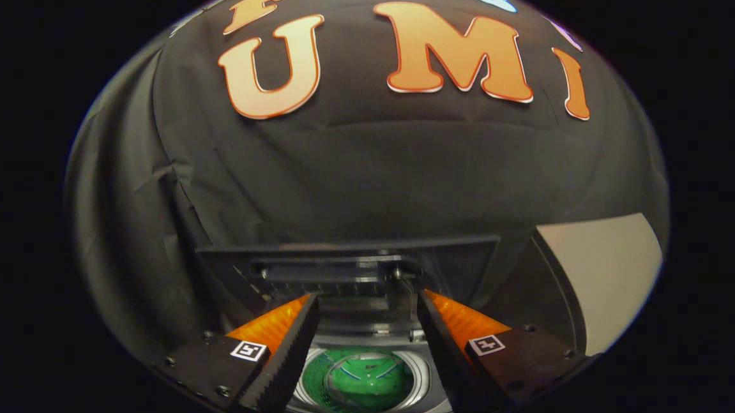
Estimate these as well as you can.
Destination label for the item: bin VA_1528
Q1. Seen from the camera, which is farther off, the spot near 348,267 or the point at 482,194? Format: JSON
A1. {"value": "point at 482,194"}

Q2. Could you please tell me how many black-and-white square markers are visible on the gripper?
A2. There are two square markers on the gripper.

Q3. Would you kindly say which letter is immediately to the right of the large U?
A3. The letter M

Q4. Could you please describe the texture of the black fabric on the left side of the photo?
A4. The black fabric is wrinkled, with visible folds and creases.

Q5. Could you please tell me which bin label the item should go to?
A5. The item should go to bin VA_1528.

